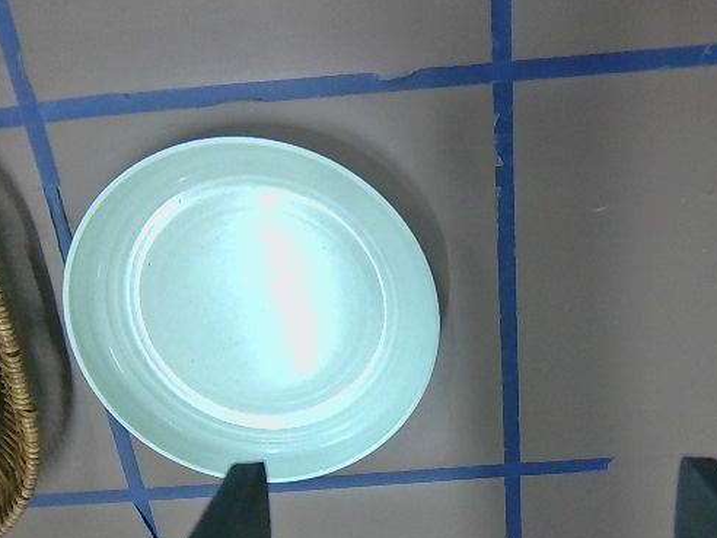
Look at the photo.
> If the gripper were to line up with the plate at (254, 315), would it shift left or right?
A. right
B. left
B. left
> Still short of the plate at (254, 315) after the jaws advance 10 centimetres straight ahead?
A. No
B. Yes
B. Yes
